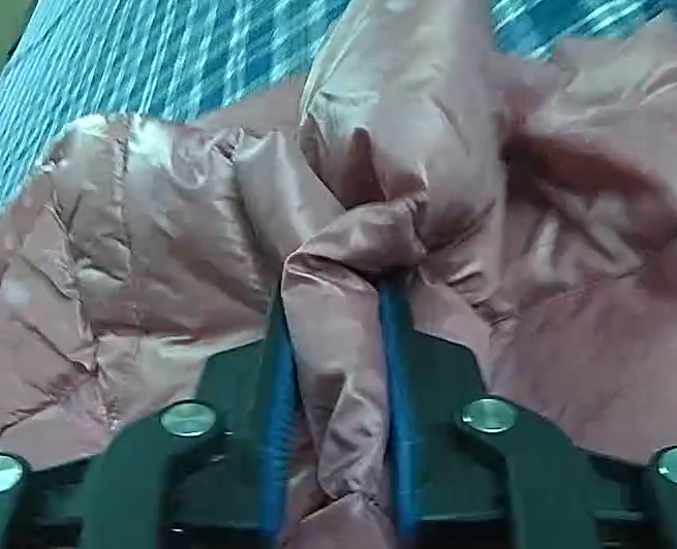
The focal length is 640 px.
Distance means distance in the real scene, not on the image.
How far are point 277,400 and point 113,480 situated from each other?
0.095 ft

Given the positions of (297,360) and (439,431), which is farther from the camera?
(297,360)

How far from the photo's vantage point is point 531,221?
14.0 cm

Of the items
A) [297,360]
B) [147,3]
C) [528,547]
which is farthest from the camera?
[147,3]

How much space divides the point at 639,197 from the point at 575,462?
0.072 m

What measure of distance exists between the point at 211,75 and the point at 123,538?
34.0 cm

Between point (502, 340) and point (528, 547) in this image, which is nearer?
point (528, 547)

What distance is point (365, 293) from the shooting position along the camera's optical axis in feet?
0.368

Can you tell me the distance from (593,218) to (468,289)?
3.4 cm

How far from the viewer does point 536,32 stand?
201 mm

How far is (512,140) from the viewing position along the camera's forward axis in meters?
0.137

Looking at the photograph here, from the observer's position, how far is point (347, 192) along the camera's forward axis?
12.4cm

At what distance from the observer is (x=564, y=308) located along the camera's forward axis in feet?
0.442

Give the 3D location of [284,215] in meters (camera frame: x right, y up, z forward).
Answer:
(-0.011, 0.012, 0.130)

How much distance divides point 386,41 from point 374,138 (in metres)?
0.028

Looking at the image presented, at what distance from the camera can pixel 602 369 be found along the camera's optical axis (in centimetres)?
12.3

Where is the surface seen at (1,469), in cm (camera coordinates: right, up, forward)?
(-4.2, -2.7, 7.1)

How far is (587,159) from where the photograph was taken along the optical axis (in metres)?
0.127

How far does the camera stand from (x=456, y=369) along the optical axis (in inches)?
3.76

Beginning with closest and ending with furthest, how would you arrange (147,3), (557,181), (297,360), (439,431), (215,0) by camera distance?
(439,431) → (297,360) → (557,181) → (215,0) → (147,3)

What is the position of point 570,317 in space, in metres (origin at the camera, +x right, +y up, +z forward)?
(0.050, -0.011, 0.133)

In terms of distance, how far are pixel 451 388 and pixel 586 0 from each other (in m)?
0.160

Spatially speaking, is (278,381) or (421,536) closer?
(421,536)
